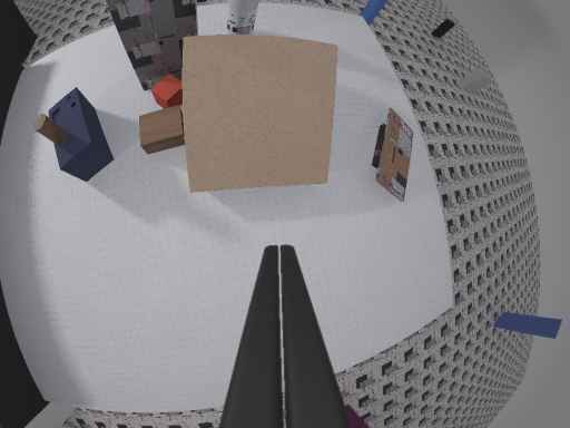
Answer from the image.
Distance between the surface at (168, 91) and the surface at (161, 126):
5.4 cm
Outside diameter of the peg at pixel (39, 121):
2.1 cm
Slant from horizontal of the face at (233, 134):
34°
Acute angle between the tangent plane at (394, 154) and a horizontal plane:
16°
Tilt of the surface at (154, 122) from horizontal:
0°
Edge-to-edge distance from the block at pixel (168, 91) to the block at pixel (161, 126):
0.9 cm
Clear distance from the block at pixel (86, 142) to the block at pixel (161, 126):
5.6 cm
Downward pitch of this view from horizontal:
75°
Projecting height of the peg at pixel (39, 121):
5.2 cm
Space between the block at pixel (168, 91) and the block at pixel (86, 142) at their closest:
9.7 cm
